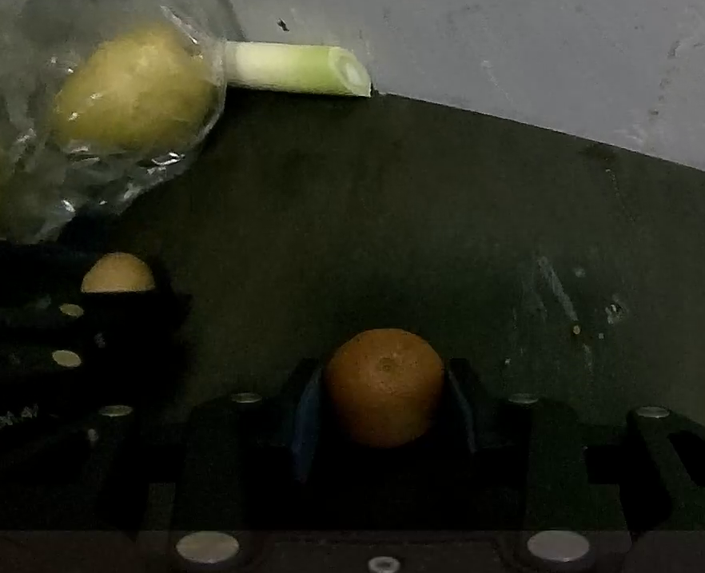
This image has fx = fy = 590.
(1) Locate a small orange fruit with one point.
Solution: (383,387)
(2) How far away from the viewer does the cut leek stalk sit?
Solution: 233 mm
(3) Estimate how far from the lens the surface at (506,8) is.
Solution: 188 mm
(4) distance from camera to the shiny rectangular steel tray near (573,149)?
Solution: Can't see any shiny rectangular steel tray
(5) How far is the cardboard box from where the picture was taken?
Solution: Not in this picture
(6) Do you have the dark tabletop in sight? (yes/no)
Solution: Yes
